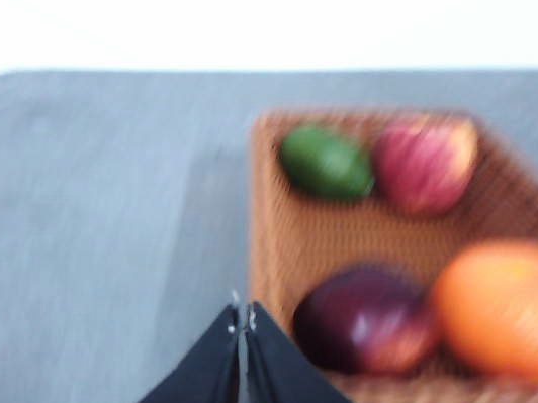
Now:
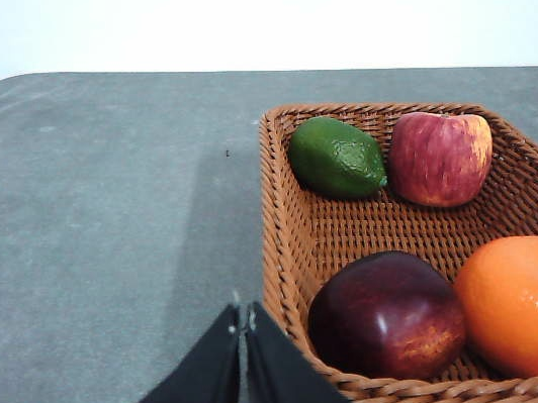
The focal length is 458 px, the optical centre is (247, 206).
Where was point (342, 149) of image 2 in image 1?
[329, 158]
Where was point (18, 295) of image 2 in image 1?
[15, 294]
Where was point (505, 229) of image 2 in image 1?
[483, 236]
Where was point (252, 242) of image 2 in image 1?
[242, 245]
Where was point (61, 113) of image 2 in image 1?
[54, 111]
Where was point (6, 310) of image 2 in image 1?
[4, 309]
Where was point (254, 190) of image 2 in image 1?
[244, 192]
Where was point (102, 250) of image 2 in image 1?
[97, 251]
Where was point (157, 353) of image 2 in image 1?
[149, 351]
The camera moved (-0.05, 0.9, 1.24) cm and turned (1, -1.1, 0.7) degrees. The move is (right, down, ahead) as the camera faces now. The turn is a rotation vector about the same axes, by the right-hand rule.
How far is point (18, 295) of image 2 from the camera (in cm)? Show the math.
In image 1: (15, 294)
Lens distortion: small
Without the rotation = (15, 294) rotated by (-1, 1.1, -0.7) degrees = (26, 304)
Disparity in y = 304 − 295 = 9 px, too small to triangulate
Depth ≈ 29.9 cm
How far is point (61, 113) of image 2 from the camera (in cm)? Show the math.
In image 1: (54, 111)
Lens distortion: small
Without the rotation = (54, 111) rotated by (-1, 1.1, -0.7) degrees = (64, 122)
Disparity in y = 122 − 113 = 9 px, too small to triangulate
Depth ≈ 57.1 cm
